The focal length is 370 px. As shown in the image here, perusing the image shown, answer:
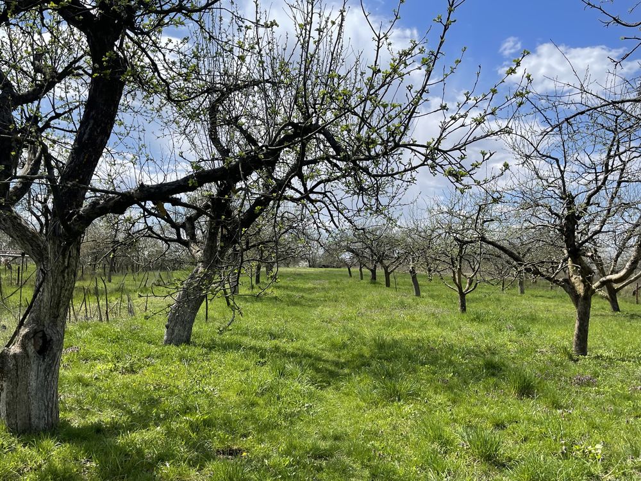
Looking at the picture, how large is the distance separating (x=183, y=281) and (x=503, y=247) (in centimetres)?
803

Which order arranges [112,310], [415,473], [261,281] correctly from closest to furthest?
[415,473] < [112,310] < [261,281]

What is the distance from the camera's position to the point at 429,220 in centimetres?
2250

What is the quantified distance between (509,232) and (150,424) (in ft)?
36.5

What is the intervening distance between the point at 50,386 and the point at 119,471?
1.70 meters

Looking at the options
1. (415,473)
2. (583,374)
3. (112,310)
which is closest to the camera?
(415,473)

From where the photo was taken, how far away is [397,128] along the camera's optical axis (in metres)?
3.79

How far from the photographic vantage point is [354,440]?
5547 millimetres

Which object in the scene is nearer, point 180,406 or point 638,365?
point 180,406

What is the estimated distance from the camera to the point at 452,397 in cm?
707

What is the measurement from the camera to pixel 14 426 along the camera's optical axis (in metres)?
5.04

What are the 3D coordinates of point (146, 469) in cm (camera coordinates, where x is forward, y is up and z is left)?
(467, -290, 221)

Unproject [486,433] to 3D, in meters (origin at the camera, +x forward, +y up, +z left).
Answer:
(5.21, -2.72, -2.35)

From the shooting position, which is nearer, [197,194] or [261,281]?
[197,194]

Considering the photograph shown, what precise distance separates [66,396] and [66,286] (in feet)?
8.64

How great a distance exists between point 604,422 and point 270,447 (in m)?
5.29

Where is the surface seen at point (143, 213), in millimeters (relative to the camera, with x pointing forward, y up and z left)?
(5703, 412, 2734)

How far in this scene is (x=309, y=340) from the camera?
1140cm

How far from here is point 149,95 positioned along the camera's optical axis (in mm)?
5949

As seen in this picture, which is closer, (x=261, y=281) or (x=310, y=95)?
(x=310, y=95)

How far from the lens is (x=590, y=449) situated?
15.9ft

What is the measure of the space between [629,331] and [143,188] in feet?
54.8

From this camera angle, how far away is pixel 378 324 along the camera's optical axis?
1397 centimetres
